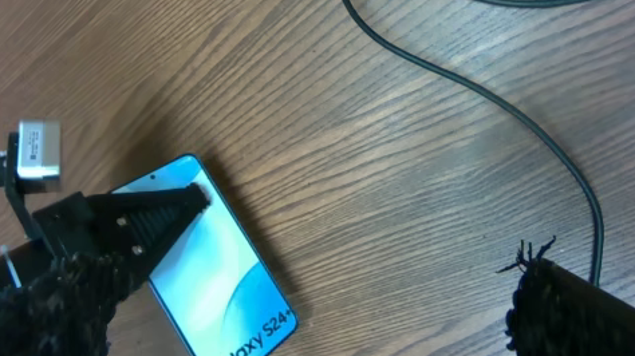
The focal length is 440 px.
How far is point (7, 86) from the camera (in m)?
0.478
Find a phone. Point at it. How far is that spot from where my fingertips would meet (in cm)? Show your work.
Where the fingertips would meet: pixel (319, 279), depth ≈ 9.5 cm
Phone: pixel (221, 297), depth ≈ 30.6 cm
Ahead = object depth − fingertip depth = 30.6 − 9.5 = 21.1 cm
Right of the fingertips ≈ -6.9 cm
Down from the fingertips ≈ 9.1 cm
Straight-line distance = √(ahead² + right² + down²) = √(21.1² + (-6.9)² + 9.1²) = 24.0 cm
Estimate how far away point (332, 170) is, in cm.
33.6
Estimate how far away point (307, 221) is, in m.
0.348
